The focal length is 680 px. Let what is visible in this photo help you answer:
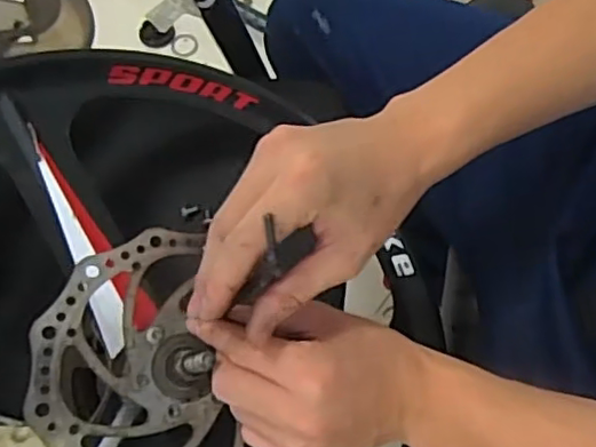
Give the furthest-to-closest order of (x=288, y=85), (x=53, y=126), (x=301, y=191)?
1. (x=288, y=85)
2. (x=53, y=126)
3. (x=301, y=191)

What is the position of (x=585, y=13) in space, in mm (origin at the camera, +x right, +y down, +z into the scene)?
(156, -114, 346)

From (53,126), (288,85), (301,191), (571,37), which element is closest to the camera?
(301,191)

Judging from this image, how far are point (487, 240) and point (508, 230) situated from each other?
0.016 meters

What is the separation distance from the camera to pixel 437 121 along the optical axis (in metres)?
0.353

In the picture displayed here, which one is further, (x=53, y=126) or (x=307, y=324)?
(x=53, y=126)

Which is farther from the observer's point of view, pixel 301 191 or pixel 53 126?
pixel 53 126

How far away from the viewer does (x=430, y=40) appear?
1.846 feet

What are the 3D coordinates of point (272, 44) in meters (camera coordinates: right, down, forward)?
(-0.018, -0.150, 0.571)

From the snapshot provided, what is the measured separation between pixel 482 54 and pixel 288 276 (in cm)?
16.4

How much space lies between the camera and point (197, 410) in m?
0.384

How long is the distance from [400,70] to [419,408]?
309 mm

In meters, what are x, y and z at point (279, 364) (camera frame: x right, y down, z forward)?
(-0.007, 0.069, 0.341)

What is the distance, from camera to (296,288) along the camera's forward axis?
333mm

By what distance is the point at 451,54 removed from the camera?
22.01 inches

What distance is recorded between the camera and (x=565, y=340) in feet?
1.483

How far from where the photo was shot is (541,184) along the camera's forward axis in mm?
464

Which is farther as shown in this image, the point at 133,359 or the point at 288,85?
the point at 288,85

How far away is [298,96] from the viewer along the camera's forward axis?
567 mm

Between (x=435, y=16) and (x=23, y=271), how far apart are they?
37.9cm

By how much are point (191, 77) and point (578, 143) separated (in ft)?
0.912

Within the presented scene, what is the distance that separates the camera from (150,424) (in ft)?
1.223

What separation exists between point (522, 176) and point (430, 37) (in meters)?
0.162
